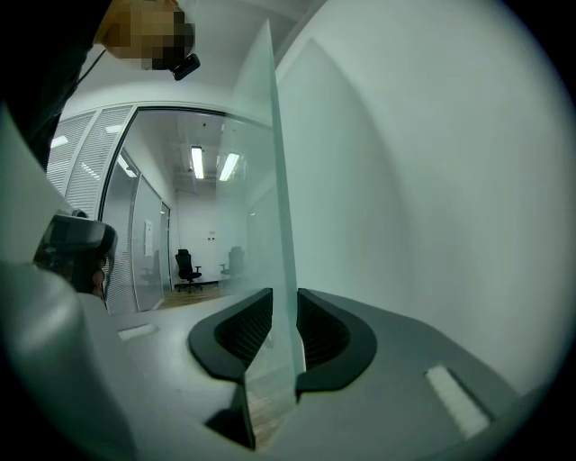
Distance from camera: which is greater, the surface at (200,214) or the surface at (193,296)?
(A) the surface at (193,296)
(B) the surface at (200,214)
=> B
How far are the surface at (196,254) and the surface at (211,290) from each other?
(A) 1.14 m
(B) 1.80 m
=> A
Guess how far the surface at (179,235) is from the lens.
(A) 5.04 m
(B) 3.12 m
=> B
Check which of the surface at (181,226) and the surface at (211,290) is farther from the camera.
(A) the surface at (211,290)
(B) the surface at (181,226)
=> B
